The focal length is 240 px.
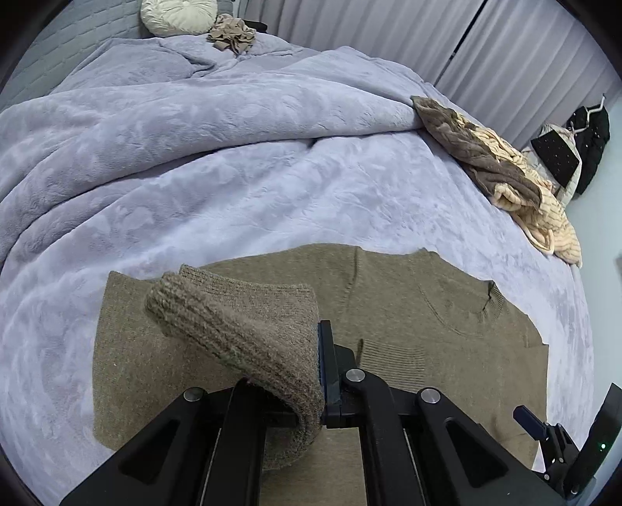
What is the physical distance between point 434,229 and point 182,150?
0.342 metres

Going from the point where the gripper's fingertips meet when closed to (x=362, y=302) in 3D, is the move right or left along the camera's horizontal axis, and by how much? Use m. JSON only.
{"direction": "right", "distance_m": 0.047}

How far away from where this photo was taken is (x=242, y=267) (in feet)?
0.657

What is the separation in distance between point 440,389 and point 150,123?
0.426 m

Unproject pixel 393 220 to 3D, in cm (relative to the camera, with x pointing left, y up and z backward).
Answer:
(-10.4, 5.8, -29.4)

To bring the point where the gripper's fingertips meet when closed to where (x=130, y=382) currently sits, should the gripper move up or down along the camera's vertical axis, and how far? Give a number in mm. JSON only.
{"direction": "down", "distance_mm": 54}

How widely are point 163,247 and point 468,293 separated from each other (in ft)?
1.187

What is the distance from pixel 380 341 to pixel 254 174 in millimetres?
235

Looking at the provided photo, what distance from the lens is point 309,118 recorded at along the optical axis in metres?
0.305

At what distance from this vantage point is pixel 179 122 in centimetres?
20.9

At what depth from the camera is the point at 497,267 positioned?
1.044 ft

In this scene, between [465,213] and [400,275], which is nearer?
[400,275]

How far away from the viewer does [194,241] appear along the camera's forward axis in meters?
0.212

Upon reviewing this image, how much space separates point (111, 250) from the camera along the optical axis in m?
0.173

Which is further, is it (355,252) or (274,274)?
(355,252)

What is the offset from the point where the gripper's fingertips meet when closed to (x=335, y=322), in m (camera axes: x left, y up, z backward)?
(-0.020, -0.015, -0.071)

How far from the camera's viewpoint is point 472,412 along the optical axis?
0.604ft

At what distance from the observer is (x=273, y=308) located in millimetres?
123

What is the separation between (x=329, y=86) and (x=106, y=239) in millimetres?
402

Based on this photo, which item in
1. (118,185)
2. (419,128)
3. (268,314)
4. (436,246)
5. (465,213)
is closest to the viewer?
(268,314)

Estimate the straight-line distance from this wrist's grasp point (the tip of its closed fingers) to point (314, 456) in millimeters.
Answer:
115

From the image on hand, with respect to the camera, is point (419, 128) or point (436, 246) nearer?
point (436, 246)

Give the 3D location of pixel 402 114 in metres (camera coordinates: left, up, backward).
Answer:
(-0.198, 0.330, -0.425)

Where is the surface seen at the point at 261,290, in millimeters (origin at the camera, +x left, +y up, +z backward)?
(28, -14, -127)

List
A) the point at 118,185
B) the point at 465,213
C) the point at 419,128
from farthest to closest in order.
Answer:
1. the point at 419,128
2. the point at 465,213
3. the point at 118,185

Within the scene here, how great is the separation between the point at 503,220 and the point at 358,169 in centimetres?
35.6

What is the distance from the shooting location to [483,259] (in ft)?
1.039
